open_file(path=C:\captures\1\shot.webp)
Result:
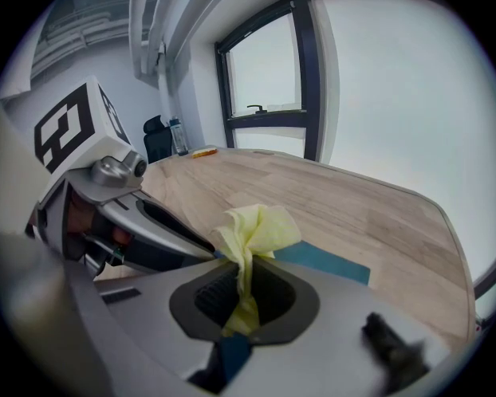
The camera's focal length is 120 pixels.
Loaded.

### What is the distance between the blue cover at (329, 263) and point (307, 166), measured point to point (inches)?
12.0

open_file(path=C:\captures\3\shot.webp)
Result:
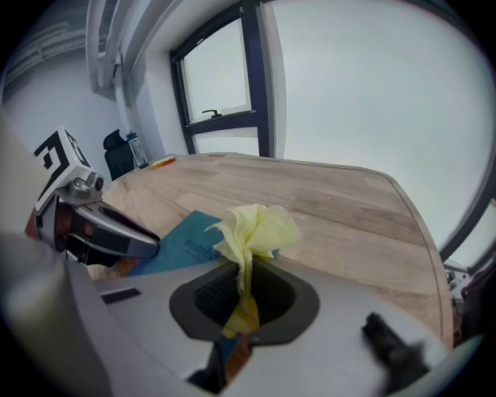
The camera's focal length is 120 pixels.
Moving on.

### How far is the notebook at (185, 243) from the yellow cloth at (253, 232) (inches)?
3.7

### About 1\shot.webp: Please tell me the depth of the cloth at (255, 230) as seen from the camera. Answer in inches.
4.3

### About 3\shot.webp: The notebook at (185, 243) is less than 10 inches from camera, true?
yes

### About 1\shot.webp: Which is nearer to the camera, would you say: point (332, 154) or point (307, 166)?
point (307, 166)

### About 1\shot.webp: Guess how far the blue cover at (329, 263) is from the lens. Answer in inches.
3.7

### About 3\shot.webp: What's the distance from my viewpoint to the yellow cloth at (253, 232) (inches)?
4.2

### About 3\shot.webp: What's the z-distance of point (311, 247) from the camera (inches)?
5.0

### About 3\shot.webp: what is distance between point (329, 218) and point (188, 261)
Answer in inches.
7.7

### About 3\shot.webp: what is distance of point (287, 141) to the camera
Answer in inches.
28.4

